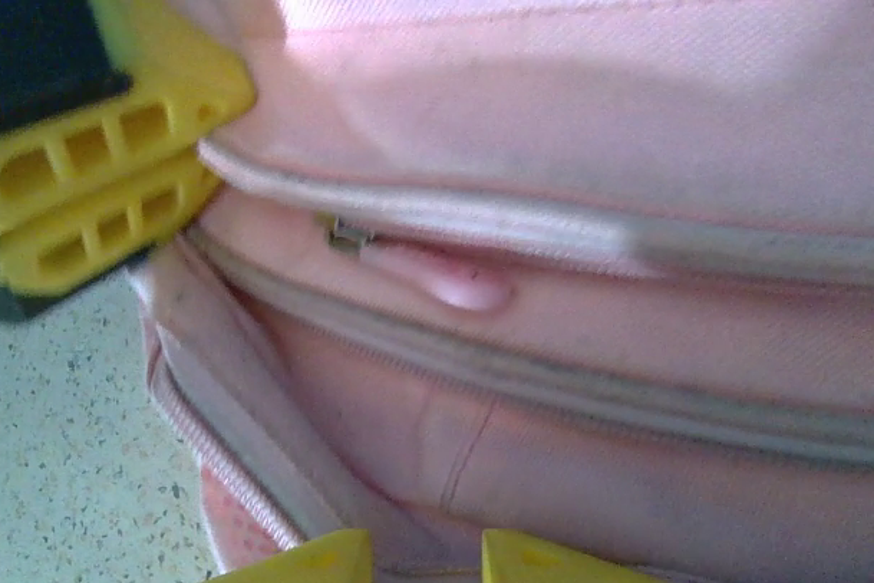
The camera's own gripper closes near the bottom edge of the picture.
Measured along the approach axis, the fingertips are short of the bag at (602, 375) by 4 centimeters.
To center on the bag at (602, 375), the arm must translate right.
